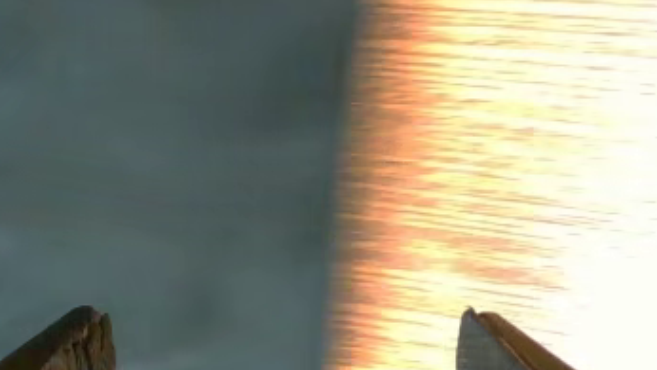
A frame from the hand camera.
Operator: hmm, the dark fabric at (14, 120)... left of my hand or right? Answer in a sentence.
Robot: To center on the dark fabric at (14, 120), the arm must translate left.
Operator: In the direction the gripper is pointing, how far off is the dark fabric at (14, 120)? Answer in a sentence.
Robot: The along-axis distance from the fingertips to the dark fabric at (14, 120) works out to 92 mm.
